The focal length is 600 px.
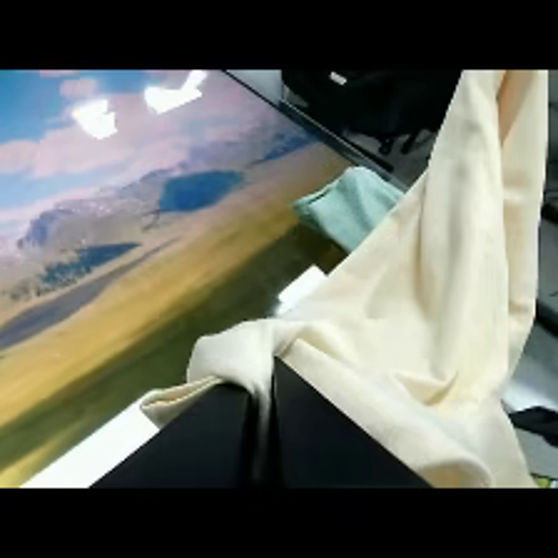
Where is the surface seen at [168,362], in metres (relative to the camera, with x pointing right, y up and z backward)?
(-0.125, -0.101, -0.817)

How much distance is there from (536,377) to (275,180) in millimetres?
589

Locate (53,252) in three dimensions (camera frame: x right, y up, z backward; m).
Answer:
(-0.304, 0.053, -0.881)

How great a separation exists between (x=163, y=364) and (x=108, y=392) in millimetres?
84

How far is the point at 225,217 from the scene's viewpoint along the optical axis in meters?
1.044

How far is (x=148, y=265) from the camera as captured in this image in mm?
922

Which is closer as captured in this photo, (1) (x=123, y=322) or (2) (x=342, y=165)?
(1) (x=123, y=322)

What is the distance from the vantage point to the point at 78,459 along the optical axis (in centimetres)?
66.5

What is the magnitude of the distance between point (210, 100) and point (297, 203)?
37.6 centimetres

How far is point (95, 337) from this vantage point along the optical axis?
810 millimetres

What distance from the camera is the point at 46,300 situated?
0.825m

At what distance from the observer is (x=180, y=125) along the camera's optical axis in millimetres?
1179

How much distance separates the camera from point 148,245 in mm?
947

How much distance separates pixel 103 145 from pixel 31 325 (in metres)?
0.416

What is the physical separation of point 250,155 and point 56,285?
0.503m

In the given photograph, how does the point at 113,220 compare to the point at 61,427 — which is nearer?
the point at 61,427

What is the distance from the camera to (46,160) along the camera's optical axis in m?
1.005

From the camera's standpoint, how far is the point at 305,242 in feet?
3.476

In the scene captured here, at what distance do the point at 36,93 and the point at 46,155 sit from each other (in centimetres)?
18.0

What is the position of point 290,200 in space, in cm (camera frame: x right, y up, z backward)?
(5.7, 16.6, -112.9)

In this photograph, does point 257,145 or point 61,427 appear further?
point 257,145
